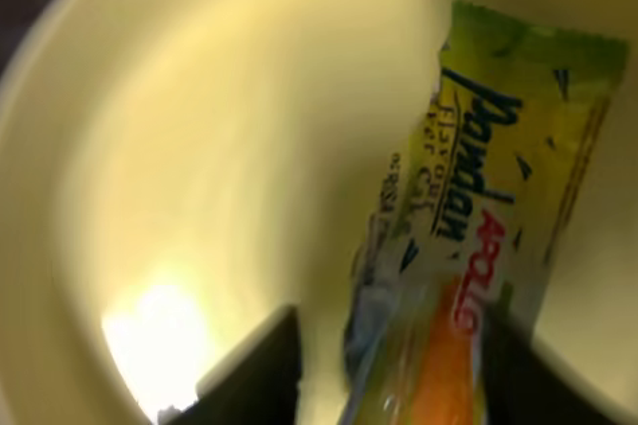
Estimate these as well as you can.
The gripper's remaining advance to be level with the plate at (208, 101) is 3.7 centimetres.
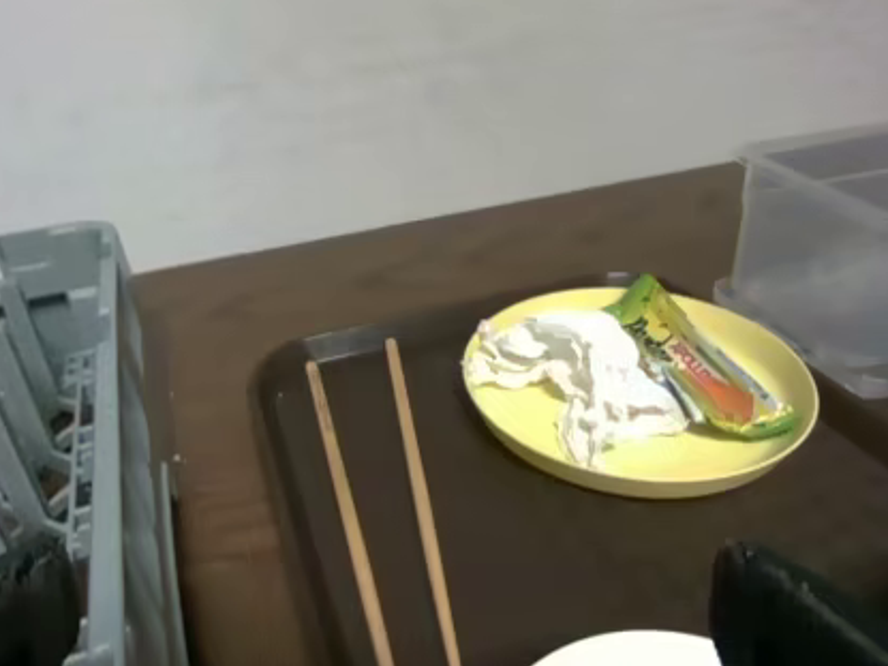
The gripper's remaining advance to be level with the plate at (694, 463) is 20.7 centimetres.
